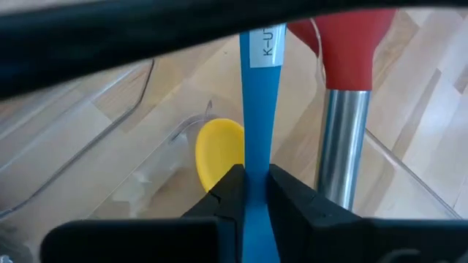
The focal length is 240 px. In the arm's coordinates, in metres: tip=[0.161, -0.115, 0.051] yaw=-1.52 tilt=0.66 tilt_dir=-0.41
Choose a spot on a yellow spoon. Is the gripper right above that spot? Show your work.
Yellow spoon: at (218, 150)
Spot straight below the gripper: (220, 180)
Offset right in the picture ≈ -0.006 m
Offset up in the picture ≈ 0.018 m
Picture right, in the arm's axes = (cos(yaw), sin(yaw)) = (cos(-1.52), sin(-1.52)) = (0.051, -0.999)
Picture up, in the arm's axes = (-sin(yaw), cos(yaw)) = (0.999, 0.051)
Move = offset right * picture right + offset up * picture up = -0.006 * (0.051, -0.999) + 0.018 * (0.999, 0.051) = (0.018, 0.007) m
New position = tip + move = (0.161, -0.115) + (0.018, 0.007) = (0.179, -0.108) m
Distance to move = sqrt(0.018^2 + 0.007^2) = 0.019 m
Lined up (within 0.02 m)? 0.019 < 0.02, so yes
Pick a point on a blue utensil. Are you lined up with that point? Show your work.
Blue utensil: at (259, 109)
Spot straight below the gripper: (220, 180)
Offset right in the picture ≈ -0.008 m, after correcting for the viewing angle (in raw pixels, the point is right of the landing spot)
Offset up in the picture ≈ 0.024 m
Picture right, in the arm's axes = (cos(yaw), sin(yaw)) = (cos(-1.52), sin(-1.52)) = (0.051, -0.999)
Picture up, in the arm's axes = (-sin(yaw), cos(yaw)) = (0.999, 0.051)
Move = offset right * picture right + offset up * picture up = -0.008 * (0.051, -0.999) + 0.024 * (0.999, 0.051) = (0.024, 0.009) m
New position = tip + move = (0.161, -0.115) + (0.024, 0.009) = (0.185, -0.106) m
Distance to move = sqrt(0.024^2 + 0.009^2) = 0.026 m
Lined up (within 0.02 m)? 0.026 >= 0.02, so no
